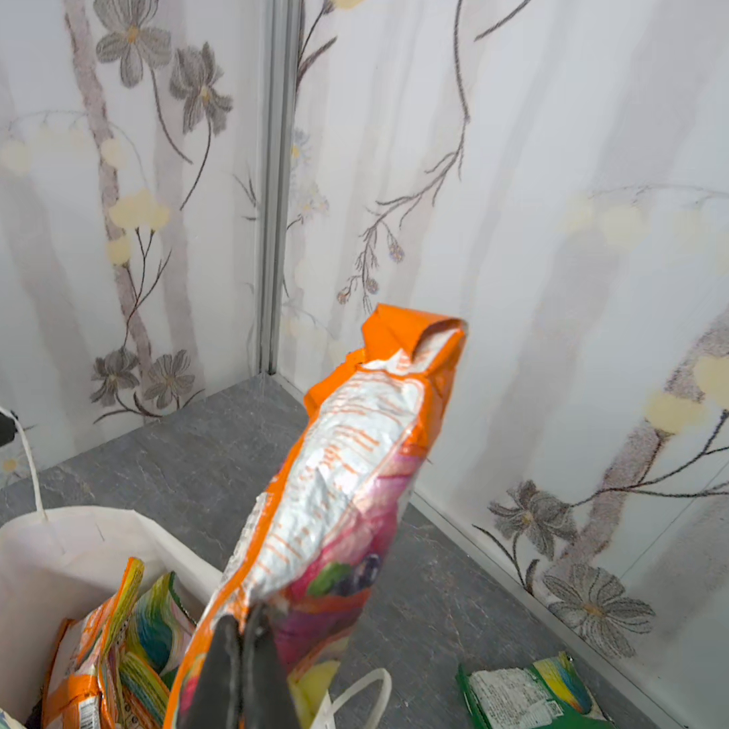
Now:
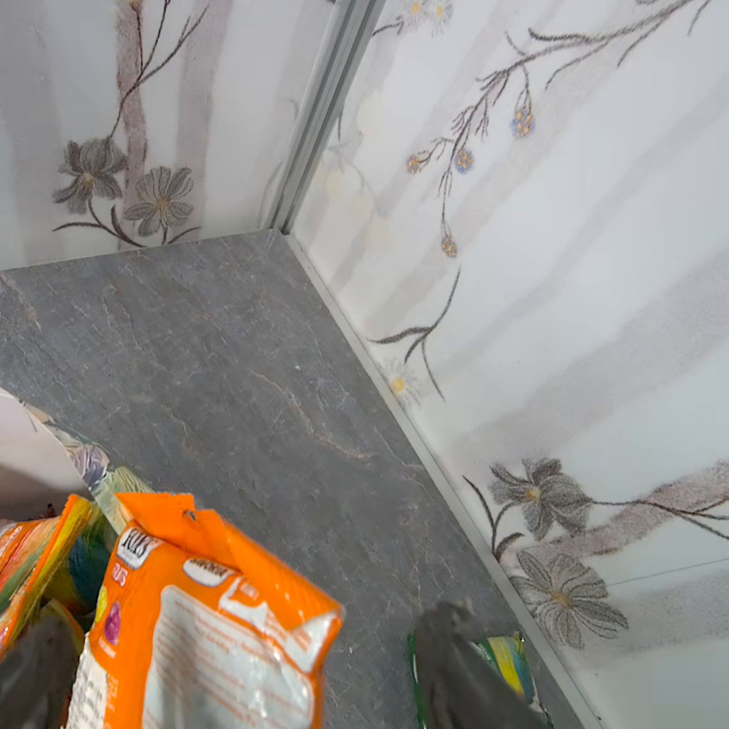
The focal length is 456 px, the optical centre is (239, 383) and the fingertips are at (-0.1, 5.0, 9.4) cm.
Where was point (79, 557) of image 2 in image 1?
[142, 631]
